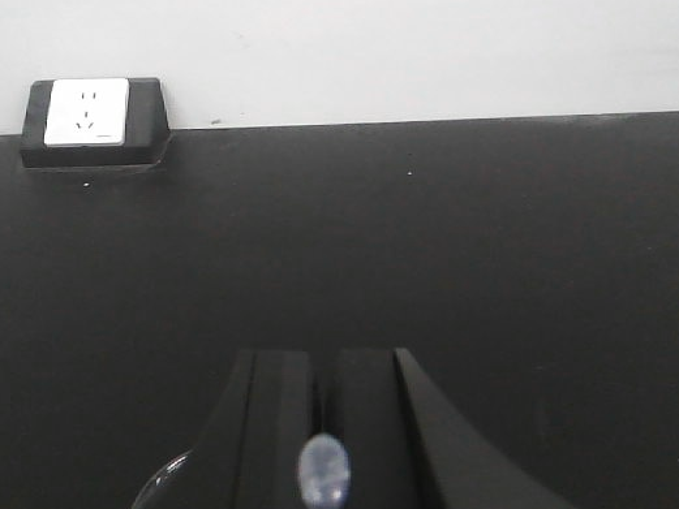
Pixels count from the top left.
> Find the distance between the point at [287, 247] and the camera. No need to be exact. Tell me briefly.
Estimated at 58 cm.
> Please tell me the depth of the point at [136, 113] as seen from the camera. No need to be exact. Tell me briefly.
Estimated at 71 cm.
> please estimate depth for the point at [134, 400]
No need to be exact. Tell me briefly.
44 cm.
